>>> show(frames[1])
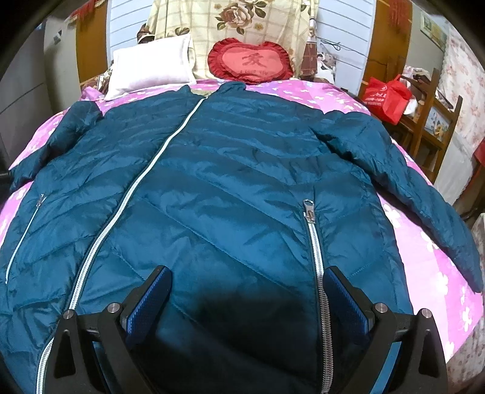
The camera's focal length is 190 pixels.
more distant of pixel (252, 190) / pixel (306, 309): pixel (252, 190)
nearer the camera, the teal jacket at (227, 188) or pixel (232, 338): pixel (232, 338)
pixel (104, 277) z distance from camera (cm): 9.8
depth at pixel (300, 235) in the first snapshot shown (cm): 14.2
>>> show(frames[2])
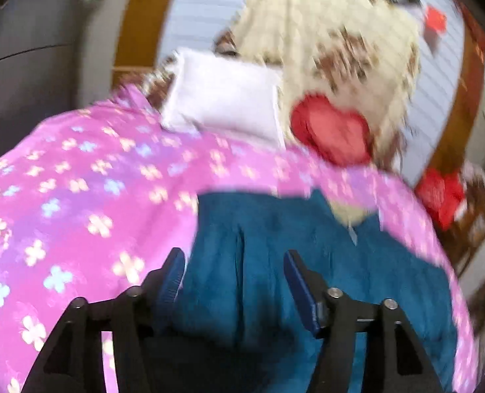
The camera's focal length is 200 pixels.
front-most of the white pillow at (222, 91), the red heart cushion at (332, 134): white pillow
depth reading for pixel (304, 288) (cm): 7.9
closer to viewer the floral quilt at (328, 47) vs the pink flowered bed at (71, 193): pink flowered bed
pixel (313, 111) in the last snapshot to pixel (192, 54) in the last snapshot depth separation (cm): 18.9
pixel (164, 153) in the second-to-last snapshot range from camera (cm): 21.3
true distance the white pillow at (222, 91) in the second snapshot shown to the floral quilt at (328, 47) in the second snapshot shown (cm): 55.8
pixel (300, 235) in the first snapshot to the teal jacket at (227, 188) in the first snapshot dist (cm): 7.3
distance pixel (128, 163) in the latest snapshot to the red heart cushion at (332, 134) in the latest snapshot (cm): 80.5
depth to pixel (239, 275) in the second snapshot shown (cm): 19.5
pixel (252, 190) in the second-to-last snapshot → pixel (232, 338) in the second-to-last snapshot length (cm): 11.9
